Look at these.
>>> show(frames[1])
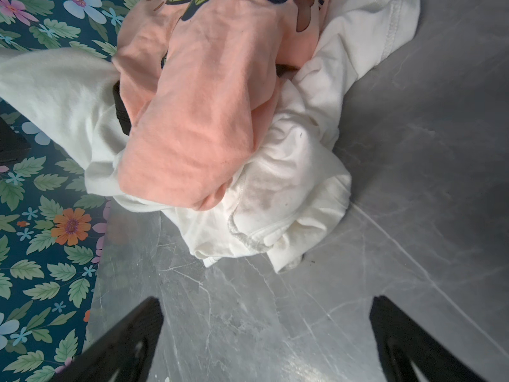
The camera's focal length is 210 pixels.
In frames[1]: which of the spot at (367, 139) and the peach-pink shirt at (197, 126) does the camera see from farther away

The spot at (367, 139).

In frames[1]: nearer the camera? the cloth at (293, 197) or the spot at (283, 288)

The cloth at (293, 197).

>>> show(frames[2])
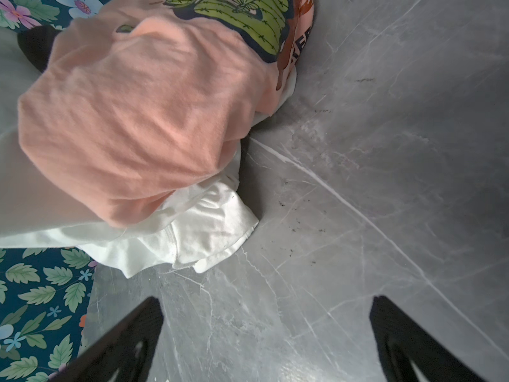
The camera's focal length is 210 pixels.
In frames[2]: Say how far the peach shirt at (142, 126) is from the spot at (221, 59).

74mm.

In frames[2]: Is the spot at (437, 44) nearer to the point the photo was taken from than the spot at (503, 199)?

Nope.

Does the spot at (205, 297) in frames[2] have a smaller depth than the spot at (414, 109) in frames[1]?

Nope.

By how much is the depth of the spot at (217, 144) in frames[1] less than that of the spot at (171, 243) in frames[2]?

103mm.

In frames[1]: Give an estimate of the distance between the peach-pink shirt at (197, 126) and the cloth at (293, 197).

77mm.

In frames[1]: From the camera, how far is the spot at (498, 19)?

120mm.

